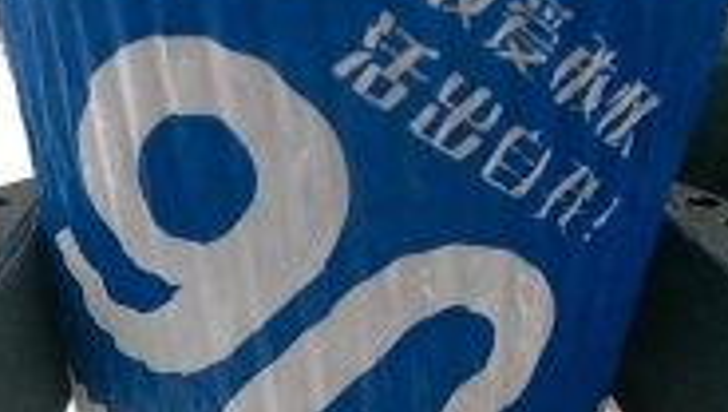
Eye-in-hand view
1. distance from camera to the spot at x=595, y=378 in meters? No need to be exact.
0.09
2. More than 0.034 metres between the camera and the spot at x=314, y=402? Return a boolean.
True
3. distance from camera to the spot at x=504, y=140 in meters? No need to be exact.
0.07
4. Could you tell me how far apart the spot at x=504, y=140 and the spot at x=595, y=378 really are in meters? No need to be exact.
0.03
5. Report the depth value at the spot at x=259, y=108. In meters, please. No need to be exact.
0.06
6. The spot at x=314, y=402 and the spot at x=441, y=69: distance in meters? No need to be exact.
0.03
7. Roughly how far is the spot at x=17, y=255 from the spot at x=259, y=108 in the actual scene in meters? No need to be exact.
0.03
8. the camera and the spot at x=441, y=69 more than 0.1 metres apart? Return a boolean.
False
